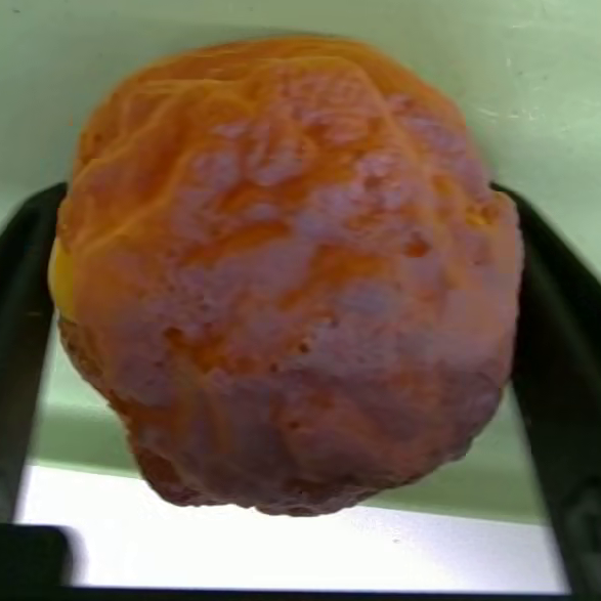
Input: In the real world, how wide is the round brown bun? In centimeters, please.
Output: Around 5.8 centimeters across.
Input: How far away from the viewer does the round brown bun sit? In centimeters, please.
Output: It's roughly 7.2 centimeters from the lens.
